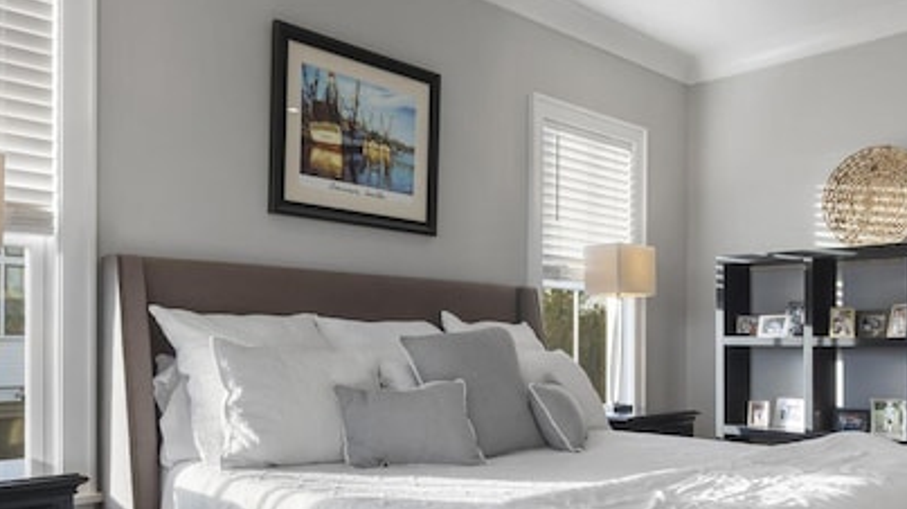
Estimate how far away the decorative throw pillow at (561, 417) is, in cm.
315.2
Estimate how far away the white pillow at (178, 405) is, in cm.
277.5
